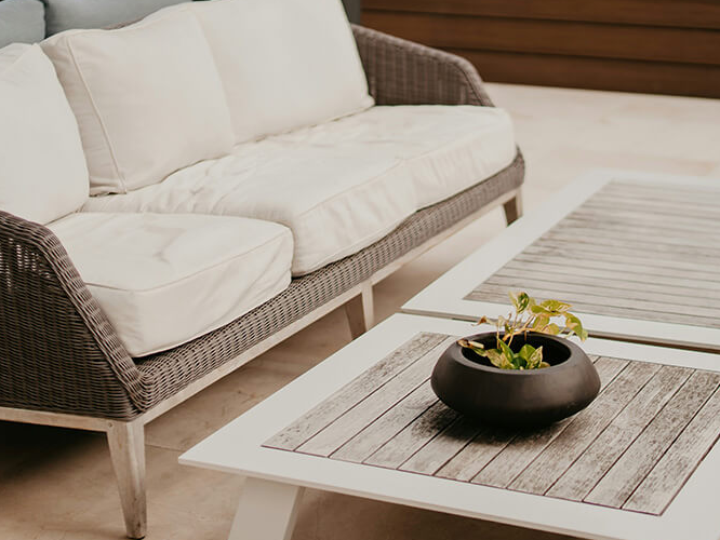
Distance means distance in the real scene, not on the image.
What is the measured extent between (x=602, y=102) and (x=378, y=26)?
1.29m

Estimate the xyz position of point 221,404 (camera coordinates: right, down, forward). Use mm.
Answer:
(-317, 308, 3242)

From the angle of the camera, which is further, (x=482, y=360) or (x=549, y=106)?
(x=549, y=106)

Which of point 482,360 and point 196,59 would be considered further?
point 196,59

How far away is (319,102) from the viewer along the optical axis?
13.5 feet

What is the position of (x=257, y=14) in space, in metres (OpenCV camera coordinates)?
(-0.29, -0.71, 3.98)

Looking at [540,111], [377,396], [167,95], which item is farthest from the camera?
[540,111]

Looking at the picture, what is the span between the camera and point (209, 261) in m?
2.80

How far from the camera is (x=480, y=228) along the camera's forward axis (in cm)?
477

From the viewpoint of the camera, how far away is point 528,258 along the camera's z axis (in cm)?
343

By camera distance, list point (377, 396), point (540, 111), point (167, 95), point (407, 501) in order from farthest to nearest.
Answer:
point (540, 111), point (167, 95), point (377, 396), point (407, 501)

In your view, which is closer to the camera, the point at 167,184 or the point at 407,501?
the point at 407,501

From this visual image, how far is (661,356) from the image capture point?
2.73 m

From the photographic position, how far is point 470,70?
436 centimetres

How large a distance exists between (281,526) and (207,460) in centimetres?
17

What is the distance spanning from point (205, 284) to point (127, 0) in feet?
4.69

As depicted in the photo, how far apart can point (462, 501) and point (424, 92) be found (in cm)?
246

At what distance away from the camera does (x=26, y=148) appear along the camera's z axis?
290 cm

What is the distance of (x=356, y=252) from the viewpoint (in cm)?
338

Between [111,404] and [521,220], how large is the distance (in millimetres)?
1536

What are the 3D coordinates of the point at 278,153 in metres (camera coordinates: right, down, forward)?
(-0.22, -0.31, 3.76)

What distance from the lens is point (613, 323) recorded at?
2.95 meters

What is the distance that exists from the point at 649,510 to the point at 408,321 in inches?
37.4
